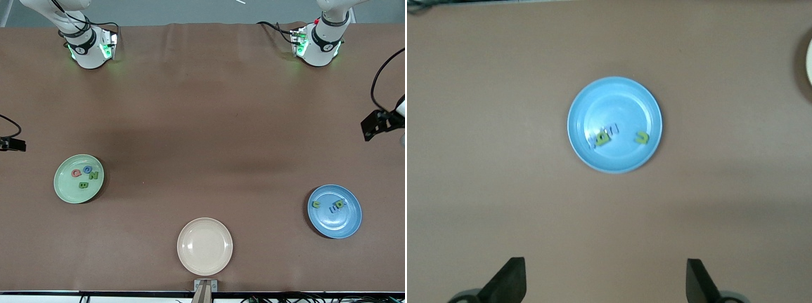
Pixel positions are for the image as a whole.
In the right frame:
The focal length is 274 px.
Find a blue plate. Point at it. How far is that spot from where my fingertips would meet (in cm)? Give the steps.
Where the fingertips would meet: at (605, 274), depth ≈ 16.4 cm
Blue plate: at (621, 95), depth ≈ 58.0 cm
Ahead = object depth - fingertip depth = 58.0 - 16.4 = 41.6 cm
Right of the fingertips ≈ 0.8 cm
Down from the fingertips ≈ -22.5 cm
Straight-line distance = sqrt(ahead^2 + right^2 + down^2) = sqrt(41.6^2 + 0.8^2 + (-22.5)^2) = 47.3 cm
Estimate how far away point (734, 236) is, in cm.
59.2
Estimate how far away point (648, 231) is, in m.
0.61
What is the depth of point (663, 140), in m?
0.59
